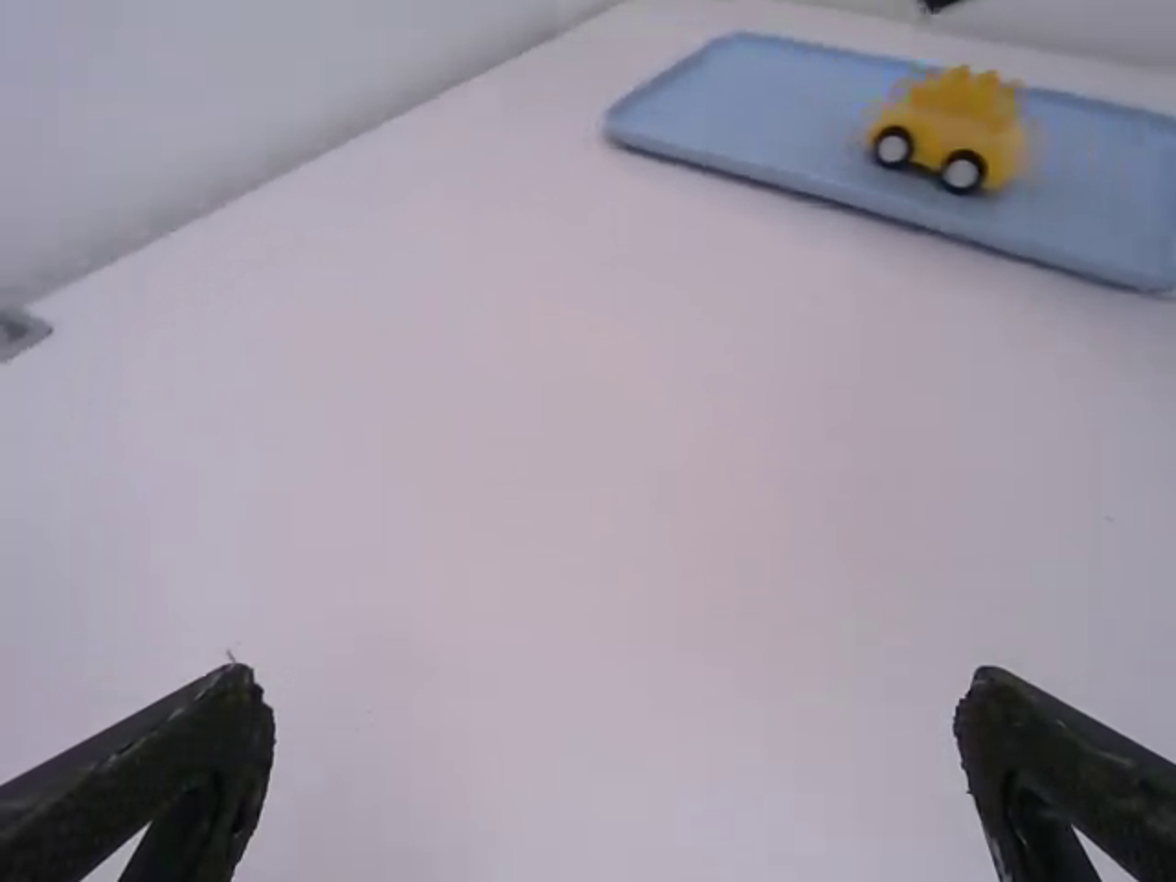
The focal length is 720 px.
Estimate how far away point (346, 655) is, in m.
0.231
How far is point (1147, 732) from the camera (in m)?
0.224
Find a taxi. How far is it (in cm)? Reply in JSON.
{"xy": [956, 129], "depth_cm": 45.2}
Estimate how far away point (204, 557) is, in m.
0.254
